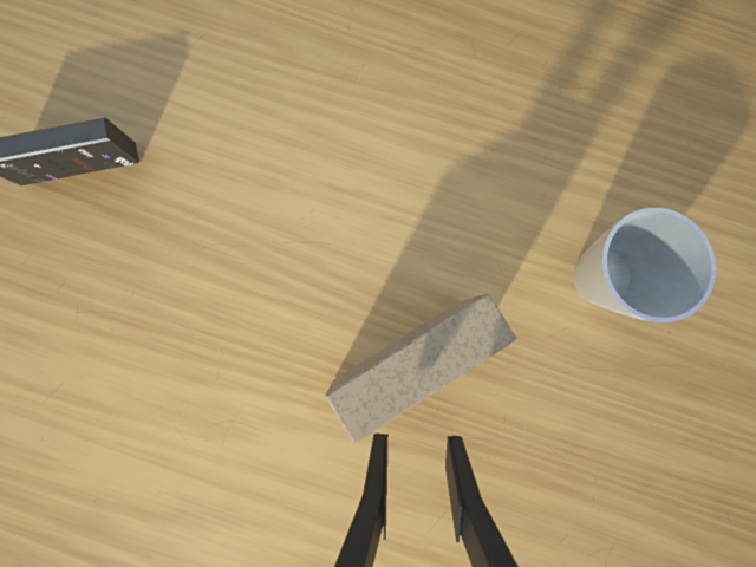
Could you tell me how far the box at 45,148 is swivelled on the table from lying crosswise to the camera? 13°.
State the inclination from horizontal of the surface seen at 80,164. 90°.
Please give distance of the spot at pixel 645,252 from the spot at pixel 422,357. 5.3 inches.
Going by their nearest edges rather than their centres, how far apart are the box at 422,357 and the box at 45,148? 6.1 inches.
